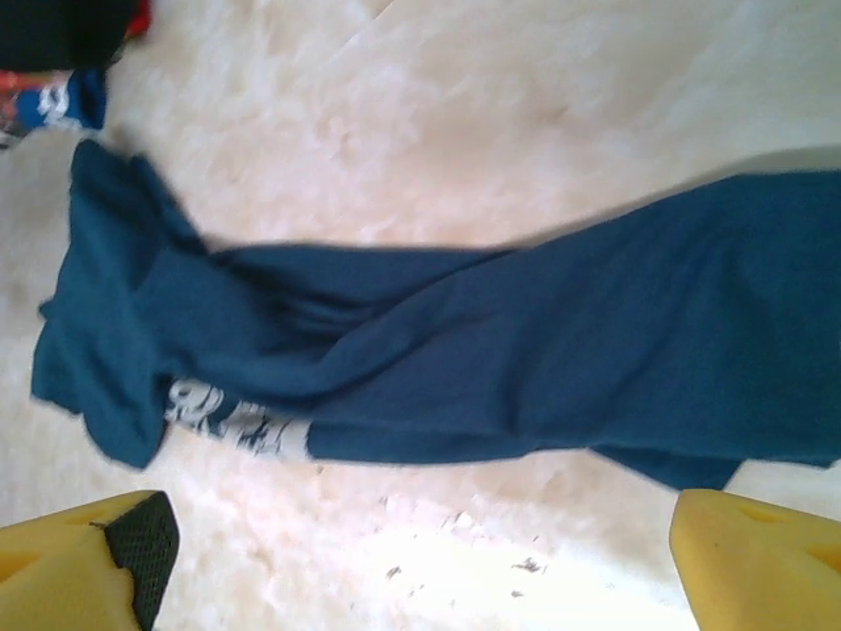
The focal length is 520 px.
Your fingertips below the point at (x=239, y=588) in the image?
No.
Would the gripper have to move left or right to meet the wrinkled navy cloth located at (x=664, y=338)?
Hmm, right.
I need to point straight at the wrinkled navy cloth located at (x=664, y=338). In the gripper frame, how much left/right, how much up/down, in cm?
The gripper should go 9.7 cm to the right and 2.3 cm down.
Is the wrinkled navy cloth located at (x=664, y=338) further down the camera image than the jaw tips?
No.
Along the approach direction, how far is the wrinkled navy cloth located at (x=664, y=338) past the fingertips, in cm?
The wrinkled navy cloth located at (x=664, y=338): 11.3 cm.
